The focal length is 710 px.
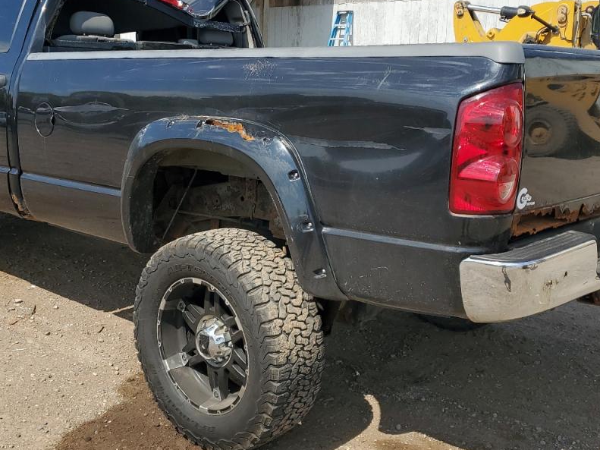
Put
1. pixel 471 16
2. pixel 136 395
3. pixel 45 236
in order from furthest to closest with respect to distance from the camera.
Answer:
1. pixel 471 16
2. pixel 45 236
3. pixel 136 395

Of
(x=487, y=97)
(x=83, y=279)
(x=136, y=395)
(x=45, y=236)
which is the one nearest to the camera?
(x=487, y=97)

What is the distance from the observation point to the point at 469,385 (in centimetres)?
357

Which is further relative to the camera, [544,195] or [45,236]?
[45,236]

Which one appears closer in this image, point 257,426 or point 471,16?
point 257,426

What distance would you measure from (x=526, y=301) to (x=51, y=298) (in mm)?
3263

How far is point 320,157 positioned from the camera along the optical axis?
2.47 meters

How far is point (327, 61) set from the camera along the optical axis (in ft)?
8.08

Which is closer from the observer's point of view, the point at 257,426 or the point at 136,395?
the point at 257,426

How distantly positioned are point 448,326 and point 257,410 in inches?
71.1

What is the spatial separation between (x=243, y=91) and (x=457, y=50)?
0.84 metres

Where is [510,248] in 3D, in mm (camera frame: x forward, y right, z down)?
(2335, 672, 73)

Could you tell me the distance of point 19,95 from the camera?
3.58 meters

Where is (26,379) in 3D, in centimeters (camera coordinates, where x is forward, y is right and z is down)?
(344, -134, 76)

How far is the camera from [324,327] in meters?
2.87

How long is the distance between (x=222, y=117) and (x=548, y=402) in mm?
2035

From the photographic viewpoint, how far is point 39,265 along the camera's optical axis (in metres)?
5.15

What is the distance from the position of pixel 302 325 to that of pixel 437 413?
1.04 m

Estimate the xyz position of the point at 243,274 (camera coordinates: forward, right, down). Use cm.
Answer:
(263, -21, 18)

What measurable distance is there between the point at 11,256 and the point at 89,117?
251 cm

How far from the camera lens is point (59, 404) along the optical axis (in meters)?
3.23

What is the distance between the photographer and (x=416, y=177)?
227cm

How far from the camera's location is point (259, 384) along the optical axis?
2.61 metres
